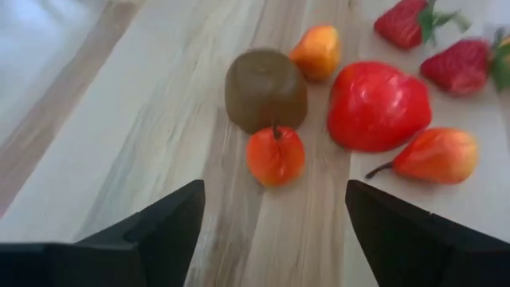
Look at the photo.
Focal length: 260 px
Operator: After trading the spots of the large red fruit @ x=379, y=108 and the small red fruit @ x=275, y=150, which way would the small red fruit @ x=275, y=150 have moved in the picture, right or left?
Robot: Right
Operator: In pixel coordinates, is x of the small red fruit @ x=275, y=150 minus x of the large red fruit @ x=379, y=108 positive or negative?
Robot: Negative
